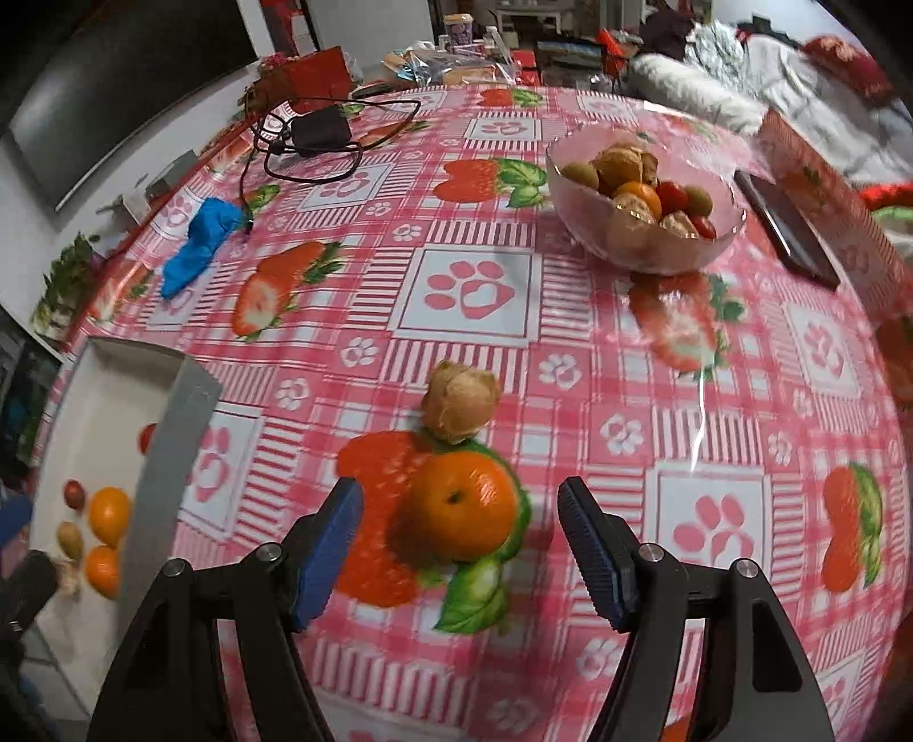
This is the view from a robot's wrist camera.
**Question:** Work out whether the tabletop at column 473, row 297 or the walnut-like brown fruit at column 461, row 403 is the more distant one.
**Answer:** the tabletop

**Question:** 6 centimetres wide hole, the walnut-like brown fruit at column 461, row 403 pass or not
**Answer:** yep

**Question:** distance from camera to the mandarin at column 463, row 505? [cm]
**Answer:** 10.5 centimetres

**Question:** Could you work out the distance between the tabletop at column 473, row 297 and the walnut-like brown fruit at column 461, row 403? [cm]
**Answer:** 7.4 centimetres

